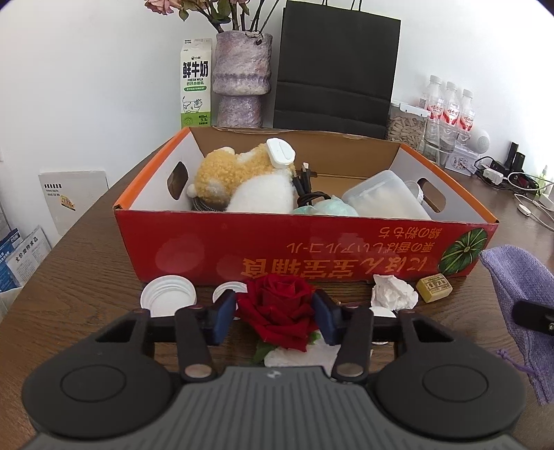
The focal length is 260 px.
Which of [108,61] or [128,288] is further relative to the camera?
[108,61]

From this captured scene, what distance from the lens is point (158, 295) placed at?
0.540 feet

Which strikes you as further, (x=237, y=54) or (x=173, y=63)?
(x=173, y=63)

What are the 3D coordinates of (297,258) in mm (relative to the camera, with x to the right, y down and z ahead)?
(15, 18, 178)

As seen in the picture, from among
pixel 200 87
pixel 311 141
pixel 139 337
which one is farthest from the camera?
pixel 200 87

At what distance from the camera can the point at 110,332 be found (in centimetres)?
7.3

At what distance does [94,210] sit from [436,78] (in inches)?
30.69

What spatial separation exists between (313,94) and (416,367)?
0.550 meters

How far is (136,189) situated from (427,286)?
25.1cm

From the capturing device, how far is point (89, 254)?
0.211 meters

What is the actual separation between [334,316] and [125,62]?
807mm

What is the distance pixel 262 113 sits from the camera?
58.5 cm

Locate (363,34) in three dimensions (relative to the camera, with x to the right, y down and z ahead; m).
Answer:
(0.186, -0.417, 0.406)

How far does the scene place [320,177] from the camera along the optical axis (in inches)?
15.05

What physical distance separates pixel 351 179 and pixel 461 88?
0.543 meters

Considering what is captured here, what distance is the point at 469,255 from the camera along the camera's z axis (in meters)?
0.198

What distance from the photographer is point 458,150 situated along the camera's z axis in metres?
0.503

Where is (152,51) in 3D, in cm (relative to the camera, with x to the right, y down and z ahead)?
(-33.1, -48.9, 51.7)

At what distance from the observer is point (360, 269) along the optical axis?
19.2 centimetres

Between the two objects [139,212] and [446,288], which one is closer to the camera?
[139,212]

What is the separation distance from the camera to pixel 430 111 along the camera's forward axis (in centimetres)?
52.4

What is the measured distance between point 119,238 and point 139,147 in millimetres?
584

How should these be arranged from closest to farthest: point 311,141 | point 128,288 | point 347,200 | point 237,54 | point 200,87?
point 128,288
point 347,200
point 311,141
point 237,54
point 200,87
